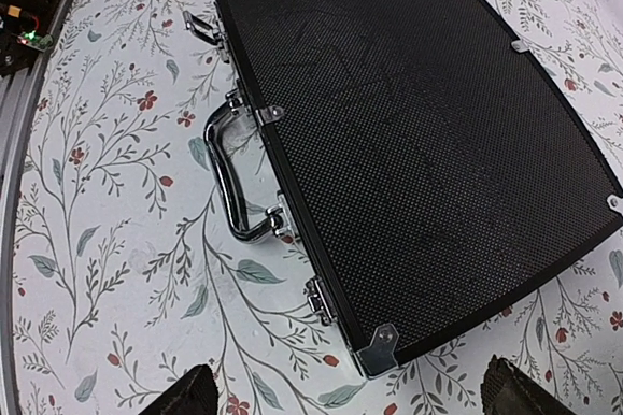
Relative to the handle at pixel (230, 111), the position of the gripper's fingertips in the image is lower.
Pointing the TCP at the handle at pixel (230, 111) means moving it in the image up.
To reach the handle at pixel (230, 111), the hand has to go left.
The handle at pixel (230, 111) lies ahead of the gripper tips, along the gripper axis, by 185mm.
